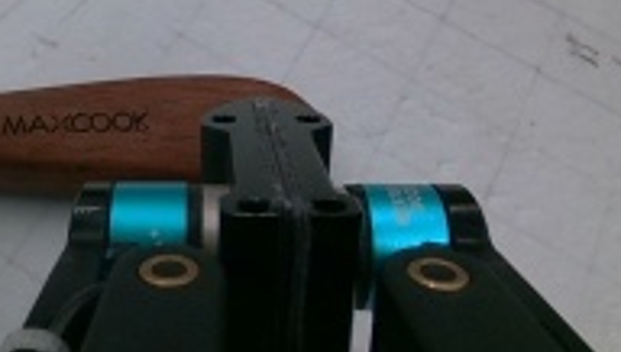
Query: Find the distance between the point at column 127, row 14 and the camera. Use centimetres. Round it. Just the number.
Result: 15
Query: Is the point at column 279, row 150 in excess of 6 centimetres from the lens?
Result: yes
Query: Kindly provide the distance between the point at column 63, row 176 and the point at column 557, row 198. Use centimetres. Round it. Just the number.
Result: 10
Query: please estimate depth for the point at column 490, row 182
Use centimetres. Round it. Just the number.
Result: 15
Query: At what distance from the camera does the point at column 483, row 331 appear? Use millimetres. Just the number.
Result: 64
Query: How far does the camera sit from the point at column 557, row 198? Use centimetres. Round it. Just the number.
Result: 16
